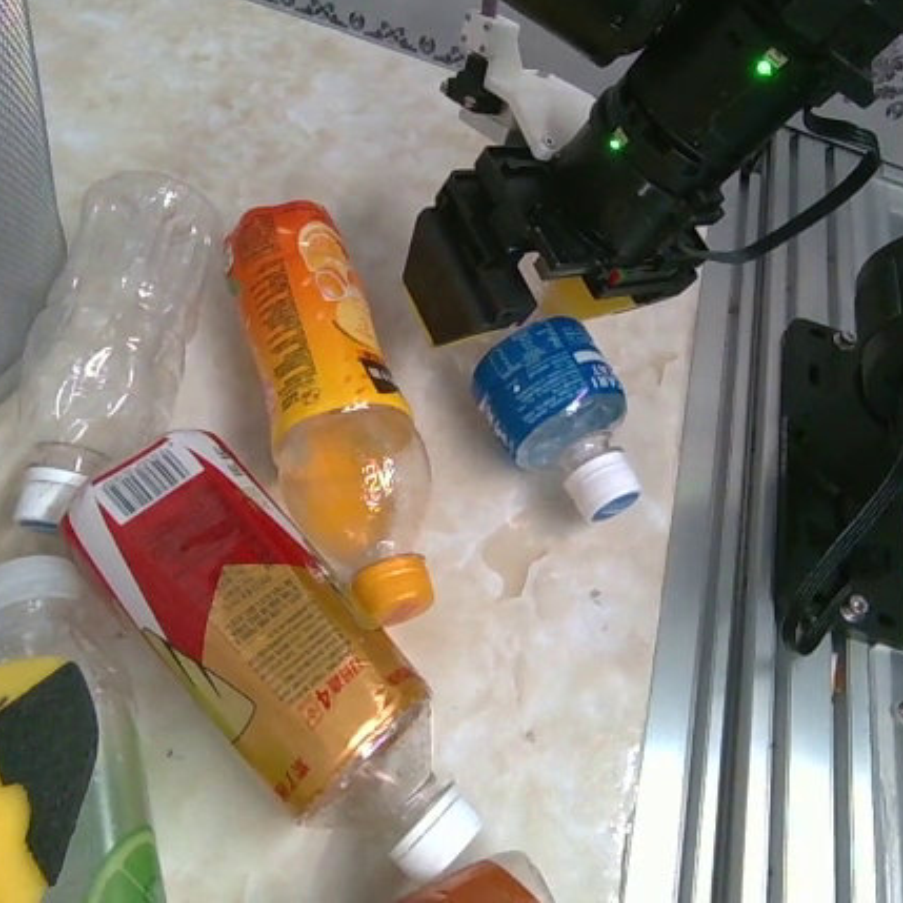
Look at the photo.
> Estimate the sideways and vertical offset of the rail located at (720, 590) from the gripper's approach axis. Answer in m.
The in-plane displacement from the gripper axis to the rail located at (720, 590) amounts to 0.107 metres to the right and 0.187 metres down.
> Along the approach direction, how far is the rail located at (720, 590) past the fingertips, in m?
Around 0.255 metres to go.
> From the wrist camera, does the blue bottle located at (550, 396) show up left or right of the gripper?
Right, judging by the image.
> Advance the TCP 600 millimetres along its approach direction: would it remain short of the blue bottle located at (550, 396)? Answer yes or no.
No
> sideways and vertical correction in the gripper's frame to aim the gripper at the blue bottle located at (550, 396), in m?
The alignment correction needed for the blue bottle located at (550, 396) in the tool frame is 0.021 metres to the right and 0.086 metres down.
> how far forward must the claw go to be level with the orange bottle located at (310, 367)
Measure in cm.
Roughly 25.1 centimetres.
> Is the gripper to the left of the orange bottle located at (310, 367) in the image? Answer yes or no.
No
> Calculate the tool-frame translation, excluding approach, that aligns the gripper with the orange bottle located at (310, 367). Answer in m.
Move the gripper 0.081 metres to the left and 0.067 metres down.
